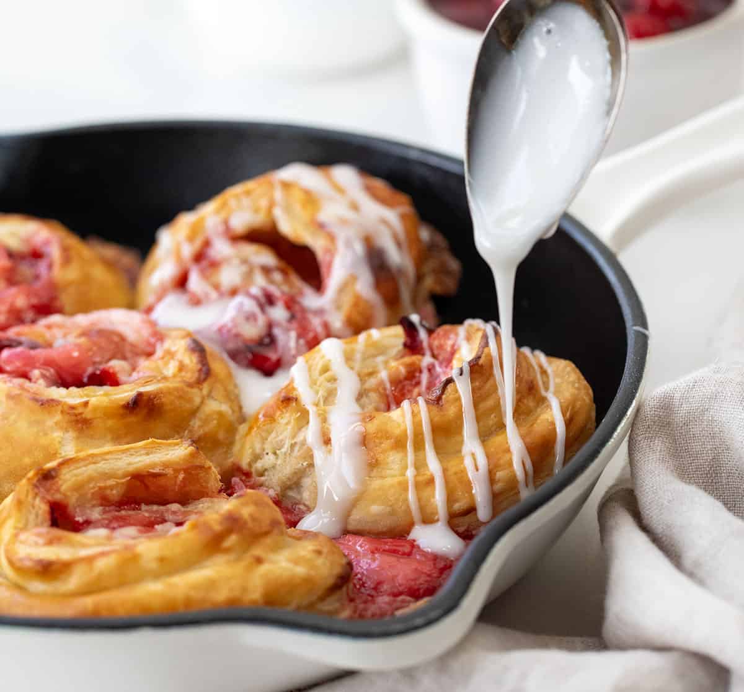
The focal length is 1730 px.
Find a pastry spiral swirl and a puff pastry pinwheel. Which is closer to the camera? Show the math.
Pastry spiral swirl: at (293, 266), depth ≈ 47.4 cm
Puff pastry pinwheel: at (414, 431), depth ≈ 36.7 cm
Comparison: 36.7 < 47.4
Answer: puff pastry pinwheel
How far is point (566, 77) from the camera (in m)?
0.40
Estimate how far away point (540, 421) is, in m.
0.37
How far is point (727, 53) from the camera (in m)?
0.54
